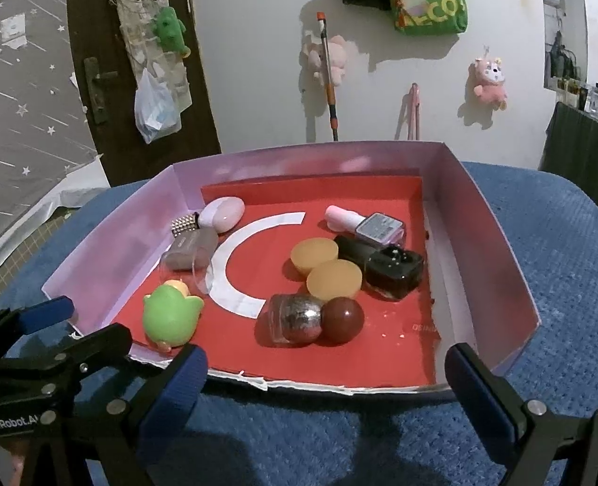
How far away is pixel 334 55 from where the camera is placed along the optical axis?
3.524 feet

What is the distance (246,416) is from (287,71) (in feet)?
4.771

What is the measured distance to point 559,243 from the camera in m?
0.201

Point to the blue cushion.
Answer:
(584,266)

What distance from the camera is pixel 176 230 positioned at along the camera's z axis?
0.289 m

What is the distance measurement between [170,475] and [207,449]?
0.100 ft

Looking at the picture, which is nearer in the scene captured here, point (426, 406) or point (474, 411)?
point (474, 411)

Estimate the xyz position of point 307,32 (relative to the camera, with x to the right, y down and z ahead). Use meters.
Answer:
(0.013, -0.997, 1.098)

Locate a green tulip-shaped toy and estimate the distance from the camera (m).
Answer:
(172, 313), 0.175 m

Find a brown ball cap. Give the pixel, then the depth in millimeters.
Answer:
[343,320], 159 millimeters

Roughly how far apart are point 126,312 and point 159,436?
0.646 ft

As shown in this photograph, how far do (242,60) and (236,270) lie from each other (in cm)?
141.0

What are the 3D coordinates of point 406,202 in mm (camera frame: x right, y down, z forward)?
(108, -42, 277)

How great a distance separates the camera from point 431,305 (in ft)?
0.582

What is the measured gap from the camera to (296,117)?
1390mm

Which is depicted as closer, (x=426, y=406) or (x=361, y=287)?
(x=426, y=406)

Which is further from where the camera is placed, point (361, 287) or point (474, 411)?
point (361, 287)

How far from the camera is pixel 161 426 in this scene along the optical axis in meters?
0.066

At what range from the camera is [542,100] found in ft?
3.022

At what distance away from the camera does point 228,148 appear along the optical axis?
1.598 metres
